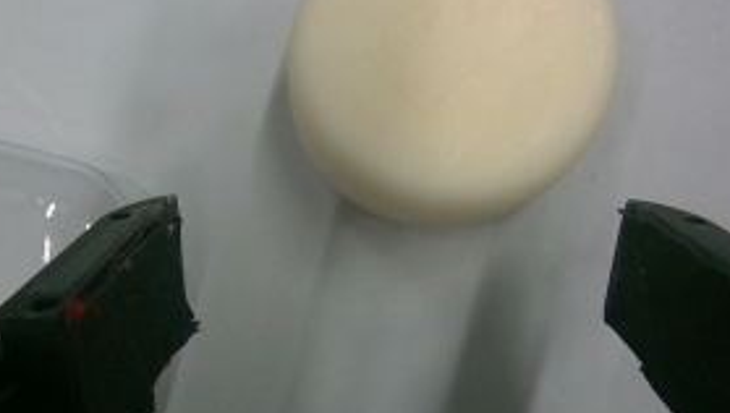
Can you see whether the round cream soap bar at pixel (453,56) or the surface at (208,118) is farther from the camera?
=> That's the surface at (208,118).
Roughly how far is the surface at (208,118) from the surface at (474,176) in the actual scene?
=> The distance is about 0.078 m.
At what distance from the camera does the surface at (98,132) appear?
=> That's 0.152 m.
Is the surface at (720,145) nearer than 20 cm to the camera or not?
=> yes
